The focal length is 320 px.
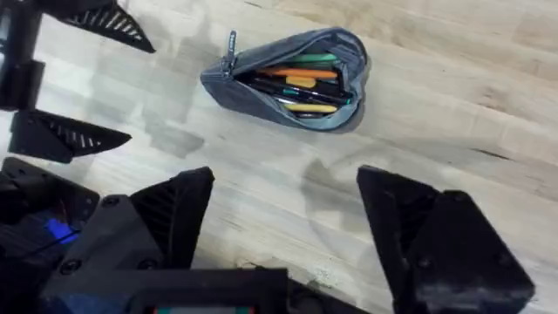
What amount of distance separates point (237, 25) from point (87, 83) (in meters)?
0.284

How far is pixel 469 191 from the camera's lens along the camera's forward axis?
17.29 inches

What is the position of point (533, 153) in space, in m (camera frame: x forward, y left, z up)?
(0.422, -0.332, -0.002)

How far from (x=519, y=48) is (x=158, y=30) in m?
0.531

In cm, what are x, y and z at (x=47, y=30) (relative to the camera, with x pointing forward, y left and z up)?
(56.5, 41.8, 21.7)

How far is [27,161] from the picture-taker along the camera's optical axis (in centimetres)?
58.0

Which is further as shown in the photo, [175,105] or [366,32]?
[175,105]

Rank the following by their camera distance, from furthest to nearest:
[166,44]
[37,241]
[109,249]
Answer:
[37,241], [166,44], [109,249]

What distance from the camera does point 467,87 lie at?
435mm

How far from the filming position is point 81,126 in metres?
0.329

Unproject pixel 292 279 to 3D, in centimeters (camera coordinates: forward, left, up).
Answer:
(49.2, -1.5, -19.6)

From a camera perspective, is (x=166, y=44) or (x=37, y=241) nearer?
(x=166, y=44)

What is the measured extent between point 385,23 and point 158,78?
365mm

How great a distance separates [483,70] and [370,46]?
0.506ft

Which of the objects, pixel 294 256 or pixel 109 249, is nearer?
pixel 109 249

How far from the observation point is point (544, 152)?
41.9 centimetres

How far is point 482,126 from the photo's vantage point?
433mm

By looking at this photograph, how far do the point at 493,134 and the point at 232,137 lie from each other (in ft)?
1.222

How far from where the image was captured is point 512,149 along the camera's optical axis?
42.7cm

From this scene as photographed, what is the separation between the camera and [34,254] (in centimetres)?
56.8

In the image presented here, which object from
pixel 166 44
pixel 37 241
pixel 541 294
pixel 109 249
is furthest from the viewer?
pixel 37 241

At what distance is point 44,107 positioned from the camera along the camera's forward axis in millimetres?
570

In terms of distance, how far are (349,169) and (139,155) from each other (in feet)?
1.138
